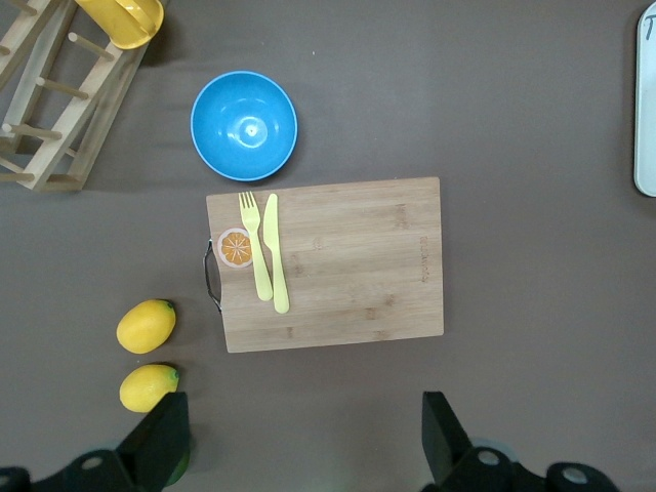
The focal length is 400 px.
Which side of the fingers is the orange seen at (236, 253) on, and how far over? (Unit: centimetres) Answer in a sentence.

The off-center distance of the orange seen at (236, 253) from the gripper centerline is 12.5 centimetres left.

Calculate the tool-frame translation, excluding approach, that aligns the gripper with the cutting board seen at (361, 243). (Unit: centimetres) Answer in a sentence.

The in-plane displacement from the gripper axis to the cutting board seen at (361, 243) amounts to 5.2 centimetres right and 3.7 centimetres up.

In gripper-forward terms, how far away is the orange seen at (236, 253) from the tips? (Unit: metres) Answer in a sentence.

Counting only the direction the gripper points, the orange seen at (236, 253) is ahead of the jaw tips by 0.401 metres.

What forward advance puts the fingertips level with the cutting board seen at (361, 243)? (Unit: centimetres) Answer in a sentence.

The gripper's remaining advance to be level with the cutting board seen at (361, 243) is 40.9 centimetres.

